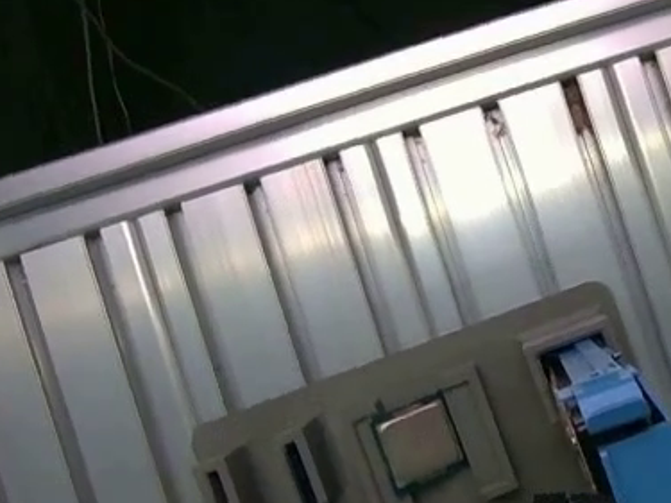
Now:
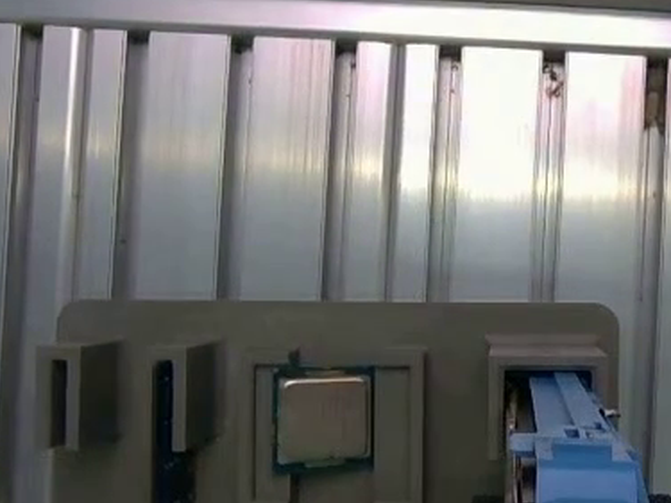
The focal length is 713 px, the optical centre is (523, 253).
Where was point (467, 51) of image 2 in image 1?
[423, 127]
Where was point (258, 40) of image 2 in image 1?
[263, 179]
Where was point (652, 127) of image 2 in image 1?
[583, 131]
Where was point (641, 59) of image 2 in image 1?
[556, 84]
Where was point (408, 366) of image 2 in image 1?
[467, 380]
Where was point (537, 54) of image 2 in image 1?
[476, 110]
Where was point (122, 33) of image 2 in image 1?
[159, 212]
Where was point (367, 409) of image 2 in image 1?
[448, 423]
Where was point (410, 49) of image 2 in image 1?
[380, 142]
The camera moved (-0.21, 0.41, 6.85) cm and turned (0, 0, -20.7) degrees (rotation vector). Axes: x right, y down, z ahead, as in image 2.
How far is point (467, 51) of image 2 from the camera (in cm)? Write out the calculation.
Same point in image 1: (423, 127)
Lens distortion: small
With the camera's turn undone = (423, 127) rotated by (0, 0, 20.7) degrees = (474, 100)
Disparity in y = 100 - 51 = 49 px
Pixels from centre = 100 - 253 = -153 px
Depth = (focal length × move down - pixels from centre × move ahead) / disparity = (713 × 0.41 - (-153) × 6.85) / 49 = (292.33 - (-1048.05)) / 49 = 1340.38 / 49 = 27.4 cm
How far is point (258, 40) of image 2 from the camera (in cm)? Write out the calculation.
Same point in image 1: (263, 179)
Lens distortion: small
With the camera's turn undone = (263, 179) rotated by (0, 0, 20.7) degrees = (306, 92)
Disparity in y = 92 - 40 = 52 px
Pixels from centre = 92 - 253 = -161 px
Depth = (focal length × move down - pixels from centre × move ahead) / disparity = (713 × 0.41 - (-161) × 6.85) / 52 = (292.33 - (-1102.85)) / 52 = 1395.18 / 52 = 26.8 cm
